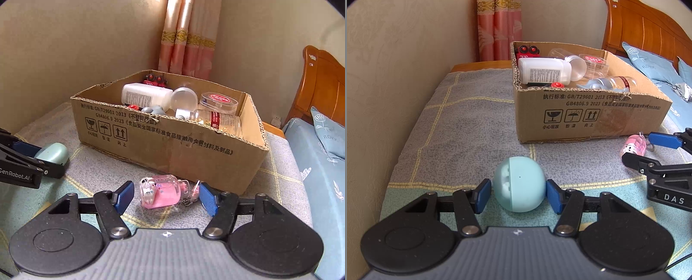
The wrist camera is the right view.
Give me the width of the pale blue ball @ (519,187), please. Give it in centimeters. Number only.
4.8
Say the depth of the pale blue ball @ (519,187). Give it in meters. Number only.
0.133
